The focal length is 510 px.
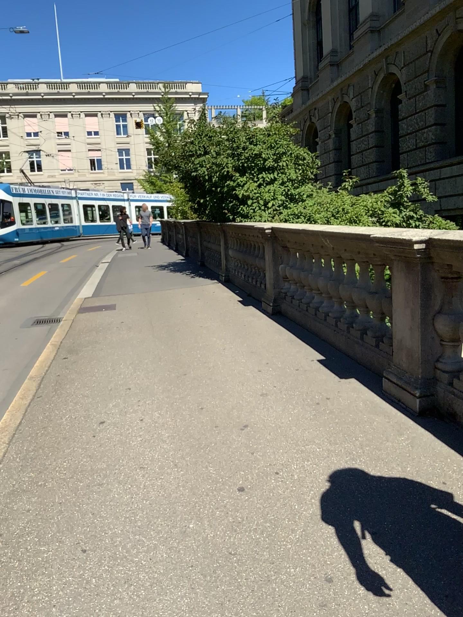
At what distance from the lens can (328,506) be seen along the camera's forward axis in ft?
7.34

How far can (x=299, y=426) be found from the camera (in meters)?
3.05

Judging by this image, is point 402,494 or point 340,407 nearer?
point 402,494

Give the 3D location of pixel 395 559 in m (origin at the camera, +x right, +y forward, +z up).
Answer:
(0.59, 1.88, -0.92)

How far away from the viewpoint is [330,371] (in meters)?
4.04

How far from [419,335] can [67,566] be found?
7.24 ft

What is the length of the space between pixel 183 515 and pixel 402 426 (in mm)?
1392

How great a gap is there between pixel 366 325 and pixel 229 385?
1179 mm

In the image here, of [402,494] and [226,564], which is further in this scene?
[402,494]

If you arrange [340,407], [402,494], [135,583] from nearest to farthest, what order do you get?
[135,583], [402,494], [340,407]

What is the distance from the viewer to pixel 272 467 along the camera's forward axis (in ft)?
8.55

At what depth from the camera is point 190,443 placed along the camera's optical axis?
294 cm

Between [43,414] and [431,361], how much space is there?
8.31ft

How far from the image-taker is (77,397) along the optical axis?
3768 millimetres

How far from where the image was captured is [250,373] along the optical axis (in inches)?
161

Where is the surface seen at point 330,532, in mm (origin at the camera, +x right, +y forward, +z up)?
(392, 2061, -905)

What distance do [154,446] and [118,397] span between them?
0.90 metres

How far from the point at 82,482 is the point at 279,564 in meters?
1.17

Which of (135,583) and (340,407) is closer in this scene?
(135,583)

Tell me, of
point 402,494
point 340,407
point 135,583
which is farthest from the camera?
point 340,407

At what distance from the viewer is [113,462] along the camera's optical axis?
2.78 m

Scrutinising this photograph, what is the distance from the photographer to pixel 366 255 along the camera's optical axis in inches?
151

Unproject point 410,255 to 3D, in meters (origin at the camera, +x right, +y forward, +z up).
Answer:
(1.06, 3.06, 0.30)
